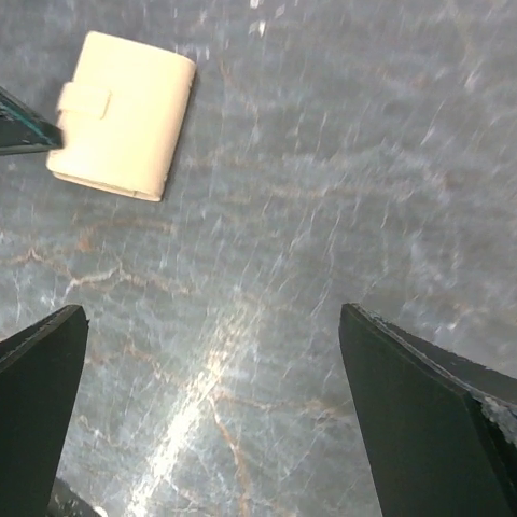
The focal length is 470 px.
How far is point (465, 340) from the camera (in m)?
0.24
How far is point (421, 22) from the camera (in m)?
0.29
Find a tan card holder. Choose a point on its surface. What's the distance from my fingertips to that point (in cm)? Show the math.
Where the fingertips would meet: at (212, 313), depth ≈ 14.9 cm
Tan card holder: at (122, 107), depth ≈ 30.3 cm
Ahead = object depth - fingertip depth = 30.3 - 14.9 = 15.4 cm
Right of the fingertips ≈ -6.0 cm
Down from the fingertips ≈ -11.7 cm
Total distance = √(ahead² + right² + down²) = √(15.4² + (-6.0)² + (-11.7)²) = 20.2 cm
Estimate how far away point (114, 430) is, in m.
0.29
